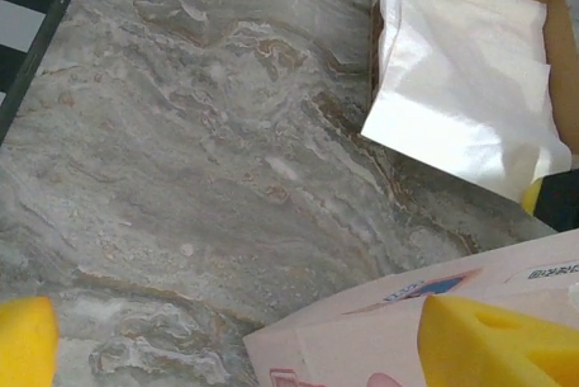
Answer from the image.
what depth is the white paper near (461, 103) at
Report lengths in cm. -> Roughly 46.3cm.
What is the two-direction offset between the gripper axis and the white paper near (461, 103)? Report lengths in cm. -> Right 21.1cm, down 9.8cm.
